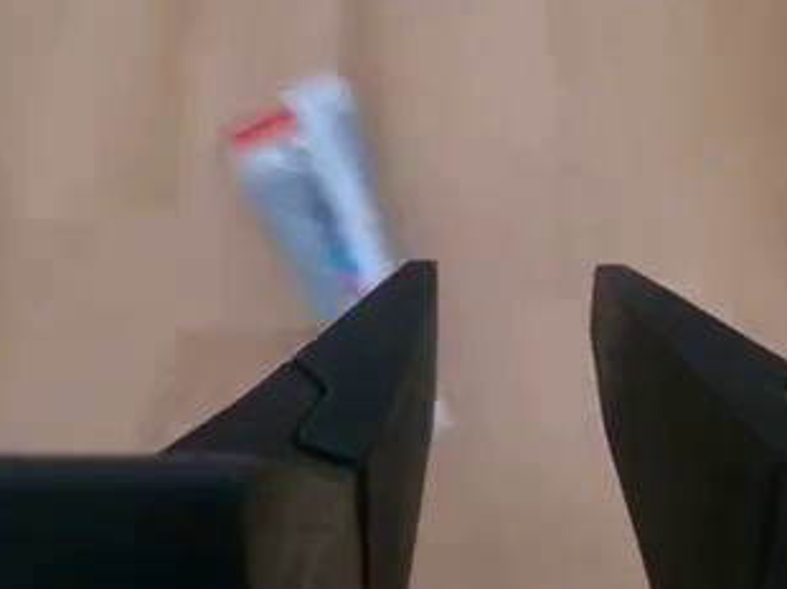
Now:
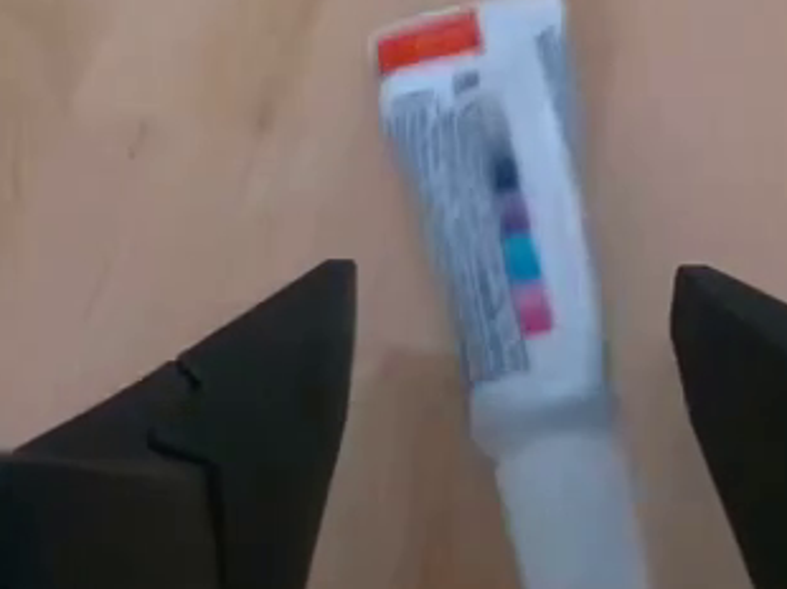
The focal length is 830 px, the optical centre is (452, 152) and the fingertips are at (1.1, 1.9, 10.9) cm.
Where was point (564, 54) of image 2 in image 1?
[356, 121]
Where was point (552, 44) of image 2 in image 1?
[348, 117]
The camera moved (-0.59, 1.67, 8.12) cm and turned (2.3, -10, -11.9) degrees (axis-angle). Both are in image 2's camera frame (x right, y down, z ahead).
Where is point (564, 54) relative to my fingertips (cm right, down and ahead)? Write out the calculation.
Match in image 1: (356, 121)
Lens distortion: small
Without the rotation = (356, 121) rotated by (-2.3, 10, 11.9) degrees = (505, 150)
Shift in y = 150 - 54 = 96 px
Pixels from centre = 150 - 152 = -2 px
Depth = (focal length * move down - pixels from centre * move ahead) / shift = (830 * 1.67 - (-2) * 8.12) / 96 = (1386.1 - (-16.24)) / 96 = 1402.34 / 96 = 14.6 cm
Right of the camera = (x - centre x) * depth / focal length = (564 - 452) * 14.6 / 830 = 2.0 cm
Down from the camera = (y - centre y) * depth / focal length = (54 - 152) * 14.6 / 830 = -1.7 cm
From the fingertips = (right, down, depth) - fingertips = (2.0, -1.7, 14.6) - (1.1, 1.9, 10.9) = (0.9, -3.6, 3.7) cm
Is that point where the fingertips would close? no
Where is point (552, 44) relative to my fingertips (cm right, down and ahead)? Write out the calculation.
Match in image 1: (348, 117)
Lens distortion: small
Without the rotation = (348, 117) rotated by (-2.3, 10, 11.9) degrees = (498, 145)
Shift in y = 145 - 44 = 101 px
Pixels from centre = 145 - 152 = -7 px
Depth = (focal length * move down - pixels from centre * move ahead) / shift = (830 * 1.67 - (-7) * 8.12) / 101 = (1386.1 - (-56.84)) / 101 = 1442.94 / 101 = 14.3 cm
Right of the camera = (x - centre x) * depth / focal length = (552 - 452) * 14.3 / 830 = 1.7 cm
Down from the camera = (y - centre y) * depth / focal length = (44 - 152) * 14.3 / 830 = -1.9 cm
From the fingertips = (right, down, depth) - fingertips = (1.7, -1.9, 14.3) - (1.1, 1.9, 10.9) = (0.6, -3.8, 3.4) cm
Is that point where the fingertips would close? no
